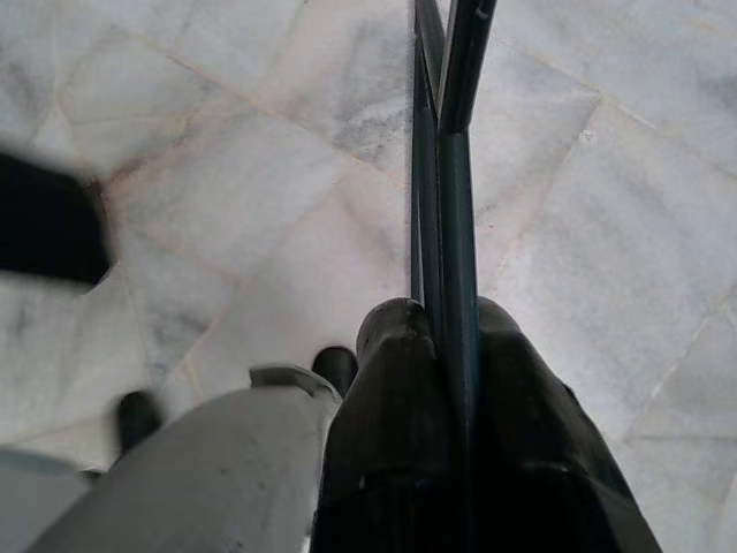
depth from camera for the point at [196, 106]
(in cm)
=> The camera is 64.4 cm from the point at [196, 106].
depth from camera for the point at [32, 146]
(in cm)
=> The camera is 65.5 cm from the point at [32, 146].
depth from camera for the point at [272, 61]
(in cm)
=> The camera is 64.1 cm from the point at [272, 61].
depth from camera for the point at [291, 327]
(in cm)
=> The camera is 62.5 cm from the point at [291, 327].
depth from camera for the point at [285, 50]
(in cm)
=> The camera is 64.0 cm from the point at [285, 50].
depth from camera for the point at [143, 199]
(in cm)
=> The camera is 64.1 cm from the point at [143, 199].
